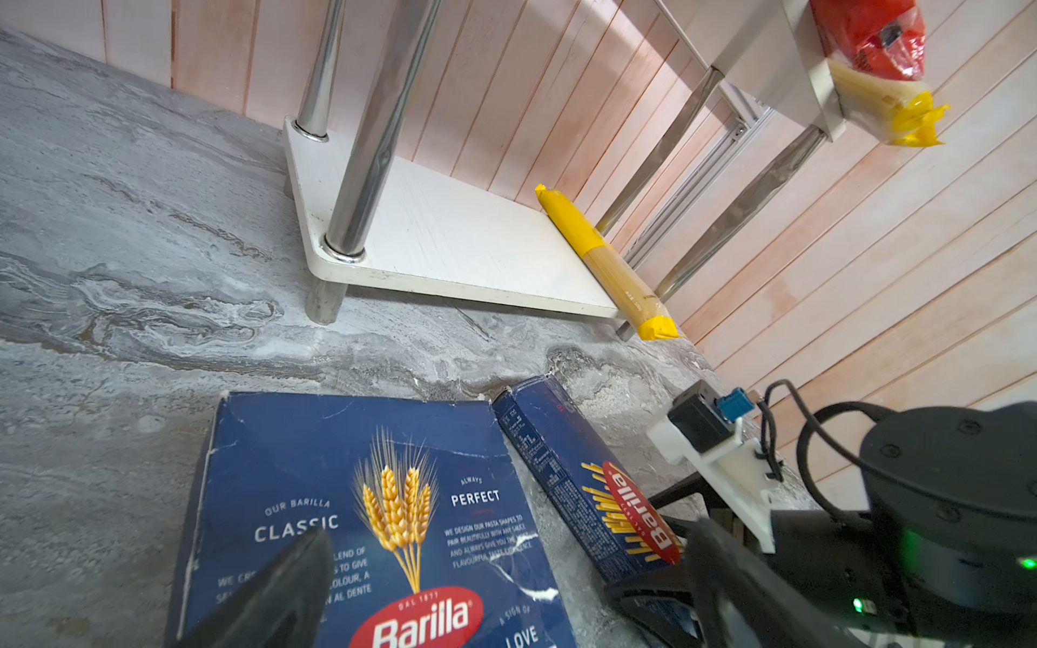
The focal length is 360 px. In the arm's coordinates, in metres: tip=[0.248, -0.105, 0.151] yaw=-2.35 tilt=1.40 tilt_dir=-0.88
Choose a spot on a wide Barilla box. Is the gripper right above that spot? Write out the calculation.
Wide Barilla box: at (394, 473)
Where the gripper would land: (410, 627)
Offset right in the picture ≈ -0.018 m
Offset up in the picture ≈ 0.054 m
Picture right, in the arm's axes = (cos(yaw), sin(yaw)) = (cos(-2.35), sin(-2.35)) = (-0.703, -0.711)
Picture up, in the arm's axes = (-sin(yaw), cos(yaw)) = (0.711, -0.703)
Move = offset right * picture right + offset up * picture up = -0.018 * (-0.703, -0.711) + 0.054 * (0.711, -0.703) = (0.051, -0.025) m
New position = tip + move = (0.248, -0.105) + (0.051, -0.025) = (0.299, -0.130) m
Distance to move = sqrt(0.051^2 + (-0.025)^2) = 0.057 m
Lined up (within 0.02 m)? 0.057 >= 0.02, so no
